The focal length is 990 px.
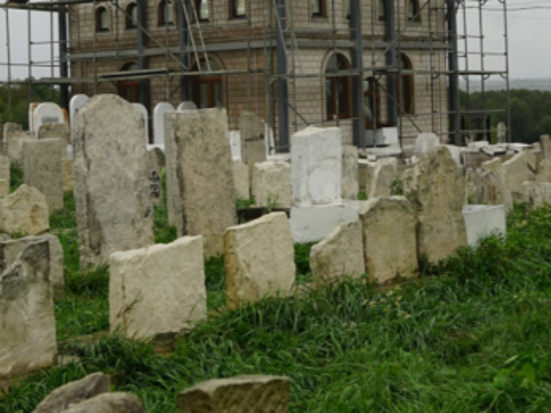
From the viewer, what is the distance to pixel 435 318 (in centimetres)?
731

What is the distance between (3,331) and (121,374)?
766 millimetres

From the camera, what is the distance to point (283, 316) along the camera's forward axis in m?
7.26

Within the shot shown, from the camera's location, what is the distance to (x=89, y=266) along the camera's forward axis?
400 inches

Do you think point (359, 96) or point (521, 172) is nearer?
point (521, 172)

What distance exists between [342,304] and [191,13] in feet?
78.7

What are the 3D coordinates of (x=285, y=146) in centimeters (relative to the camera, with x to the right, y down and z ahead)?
(27, -170, 2801)

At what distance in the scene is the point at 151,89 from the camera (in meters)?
32.3

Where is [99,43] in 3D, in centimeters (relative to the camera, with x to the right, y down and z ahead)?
(-591, -546, 3279)

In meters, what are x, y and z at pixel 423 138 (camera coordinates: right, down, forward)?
(3.96, -1.83, 26.68)

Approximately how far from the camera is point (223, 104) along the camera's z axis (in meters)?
30.5

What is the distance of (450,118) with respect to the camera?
34.4 m

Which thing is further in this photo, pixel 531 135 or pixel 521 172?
pixel 531 135

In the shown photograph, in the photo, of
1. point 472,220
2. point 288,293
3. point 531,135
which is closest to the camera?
point 288,293

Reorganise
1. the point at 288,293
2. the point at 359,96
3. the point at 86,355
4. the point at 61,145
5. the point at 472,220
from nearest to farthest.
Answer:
the point at 86,355 → the point at 288,293 → the point at 472,220 → the point at 61,145 → the point at 359,96

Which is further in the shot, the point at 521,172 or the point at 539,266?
the point at 521,172

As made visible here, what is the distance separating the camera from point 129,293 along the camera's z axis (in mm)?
6987

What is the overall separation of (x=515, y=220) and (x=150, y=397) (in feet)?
26.9

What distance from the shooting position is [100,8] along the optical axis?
33.0m

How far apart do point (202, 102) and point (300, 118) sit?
4000mm

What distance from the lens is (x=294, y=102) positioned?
2886cm

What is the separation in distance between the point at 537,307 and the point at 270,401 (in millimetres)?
4948

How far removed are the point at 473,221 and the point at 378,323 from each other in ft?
13.5
